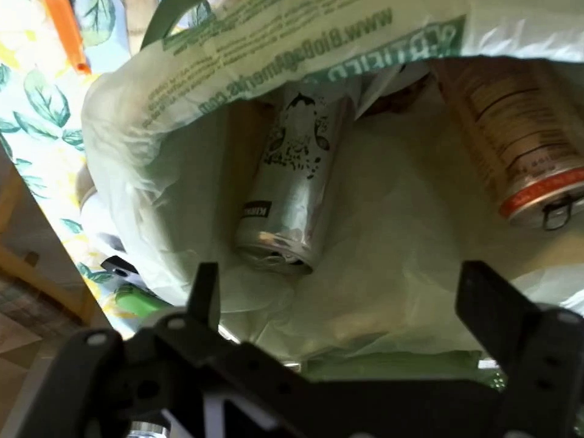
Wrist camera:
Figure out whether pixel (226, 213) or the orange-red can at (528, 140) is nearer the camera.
The orange-red can at (528, 140)
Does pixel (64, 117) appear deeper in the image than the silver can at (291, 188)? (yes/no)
Yes
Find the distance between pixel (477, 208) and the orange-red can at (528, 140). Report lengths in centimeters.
About 8.1 centimetres
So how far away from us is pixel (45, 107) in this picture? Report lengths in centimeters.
About 40.8 centimetres
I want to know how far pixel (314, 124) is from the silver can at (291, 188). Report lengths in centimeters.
About 4.7 centimetres
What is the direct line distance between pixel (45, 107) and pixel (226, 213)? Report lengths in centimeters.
About 25.2 centimetres
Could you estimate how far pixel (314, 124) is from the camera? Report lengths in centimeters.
About 28.9 centimetres
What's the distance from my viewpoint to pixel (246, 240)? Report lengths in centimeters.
About 27.7 centimetres
